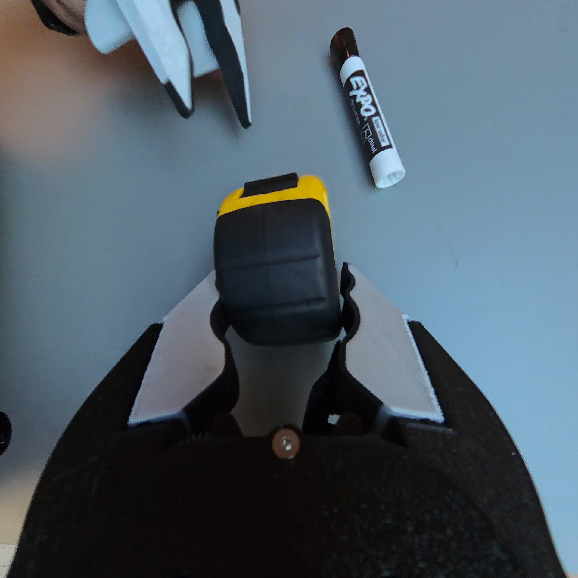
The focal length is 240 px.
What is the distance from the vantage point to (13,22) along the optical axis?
267 millimetres

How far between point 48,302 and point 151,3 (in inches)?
8.67

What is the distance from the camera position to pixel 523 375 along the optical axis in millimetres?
138

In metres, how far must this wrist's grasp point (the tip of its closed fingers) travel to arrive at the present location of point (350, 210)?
0.06

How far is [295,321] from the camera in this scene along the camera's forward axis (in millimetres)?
94

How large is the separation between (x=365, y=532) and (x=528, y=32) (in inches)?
11.45

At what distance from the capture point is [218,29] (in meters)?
0.15

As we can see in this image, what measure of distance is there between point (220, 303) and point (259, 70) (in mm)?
212

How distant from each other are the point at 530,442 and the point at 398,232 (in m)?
0.14

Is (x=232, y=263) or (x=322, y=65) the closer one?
(x=232, y=263)

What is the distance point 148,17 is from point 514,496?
206mm

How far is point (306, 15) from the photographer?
0.20 meters

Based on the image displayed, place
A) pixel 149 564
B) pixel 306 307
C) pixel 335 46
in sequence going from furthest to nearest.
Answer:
1. pixel 335 46
2. pixel 306 307
3. pixel 149 564

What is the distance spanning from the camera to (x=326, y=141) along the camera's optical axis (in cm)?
18.1

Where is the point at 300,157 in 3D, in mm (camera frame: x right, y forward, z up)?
(9, 183, 99)

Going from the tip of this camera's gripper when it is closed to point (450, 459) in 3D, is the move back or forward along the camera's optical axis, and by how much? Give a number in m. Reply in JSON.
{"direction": "back", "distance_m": 0.100}

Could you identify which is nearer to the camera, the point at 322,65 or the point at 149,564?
the point at 149,564

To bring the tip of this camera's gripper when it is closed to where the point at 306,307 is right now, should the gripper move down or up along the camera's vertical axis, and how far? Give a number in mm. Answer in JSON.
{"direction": "down", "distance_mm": 22}

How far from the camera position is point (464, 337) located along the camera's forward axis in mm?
146

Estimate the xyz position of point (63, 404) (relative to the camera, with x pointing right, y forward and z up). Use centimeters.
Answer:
(-17.5, 18.8, -9.0)

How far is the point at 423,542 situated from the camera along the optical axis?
0.129ft

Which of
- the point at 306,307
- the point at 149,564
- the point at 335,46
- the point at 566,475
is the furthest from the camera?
the point at 335,46

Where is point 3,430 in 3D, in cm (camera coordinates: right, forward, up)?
(-22.8, 19.3, -11.2)

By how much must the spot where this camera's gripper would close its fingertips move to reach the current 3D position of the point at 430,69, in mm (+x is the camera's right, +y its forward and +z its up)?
(103, 22, 142)

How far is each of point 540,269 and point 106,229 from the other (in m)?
0.31

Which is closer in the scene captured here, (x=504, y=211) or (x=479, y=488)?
(x=479, y=488)

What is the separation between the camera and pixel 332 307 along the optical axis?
9.2cm
